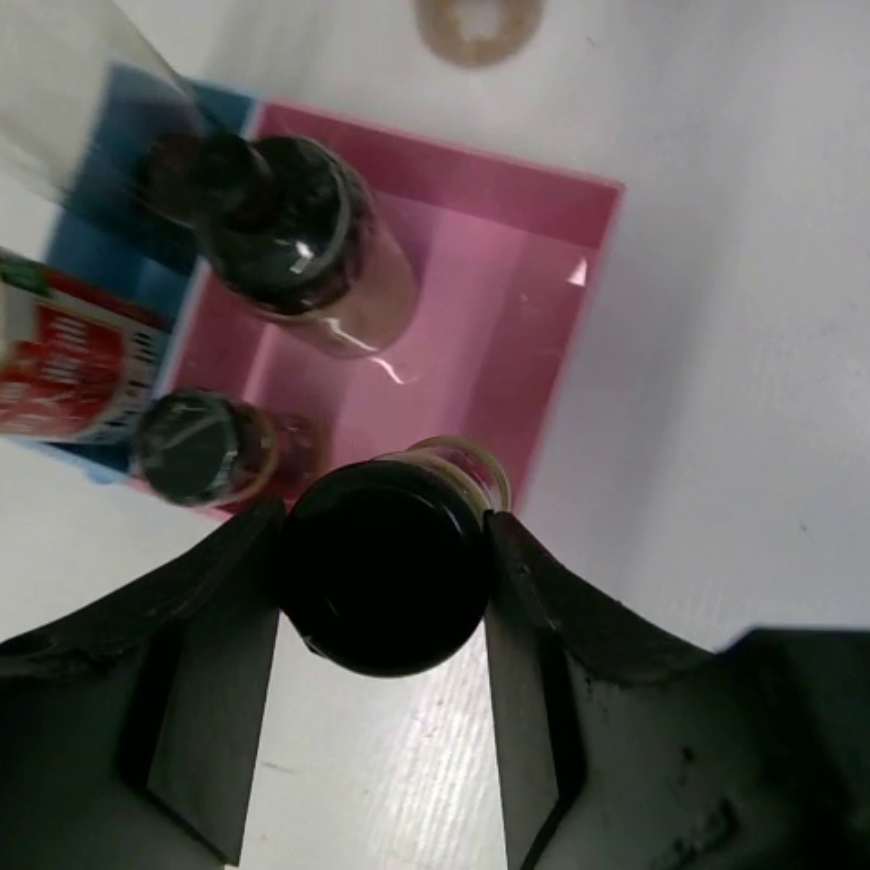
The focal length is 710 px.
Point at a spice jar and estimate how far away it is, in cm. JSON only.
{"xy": [207, 448], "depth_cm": 23.9}
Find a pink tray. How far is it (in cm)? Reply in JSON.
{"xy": [502, 236], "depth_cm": 33.3}
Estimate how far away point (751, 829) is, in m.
0.042
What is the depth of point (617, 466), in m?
0.320
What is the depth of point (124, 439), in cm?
29.4
